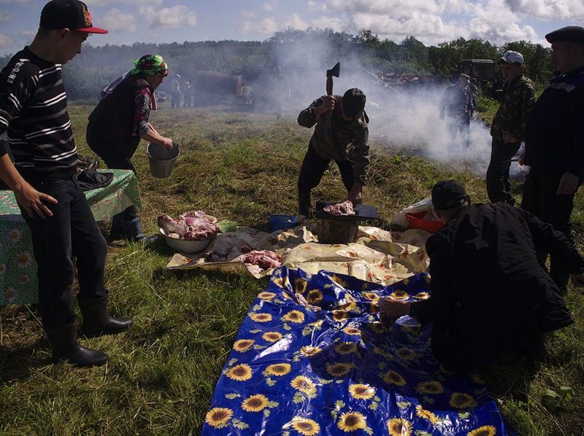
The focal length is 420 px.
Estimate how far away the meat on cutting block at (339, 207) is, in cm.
460.5
